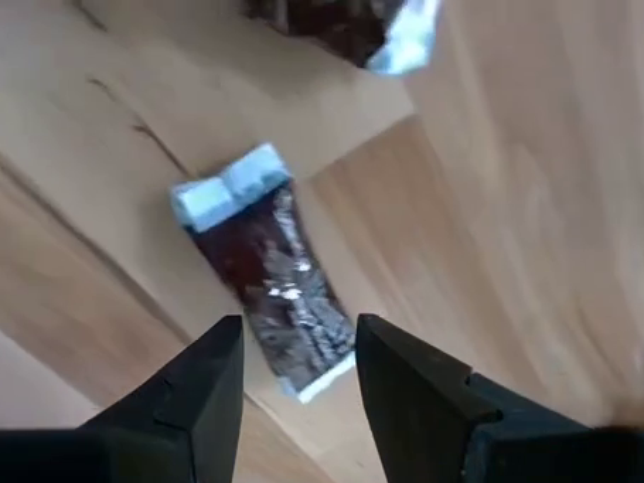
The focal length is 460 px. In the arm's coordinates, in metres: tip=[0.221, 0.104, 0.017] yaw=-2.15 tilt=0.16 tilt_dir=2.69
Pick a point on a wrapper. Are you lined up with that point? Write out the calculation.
Wrapper: at (234, 207)
Where the gripper would land: (299, 285)
Gap right in the picture ≈ -0.018 m
Gap up in the picture ≈ 0.023 m
Picture right, in the arm's axes = (cos(yaw), sin(yaw)) = (cos(-2.15), sin(-2.15)) = (-0.547, -0.837)
Picture up, in the arm's axes = (-sin(yaw), cos(yaw)) = (0.837, -0.547)
Move = gap right × picture right + gap up × picture up = -0.018 × (-0.547, -0.837) + 0.023 × (0.837, -0.547) = (0.029, 0.002) m
New position = tip + move = (0.221, 0.104) + (0.029, 0.002) = (0.250, 0.106) m
Length of the move = √(0.029² + 0.002²) = 0.029 m
Lined up (within 0.02 m)? 0.029 ≥ 0.02, so no
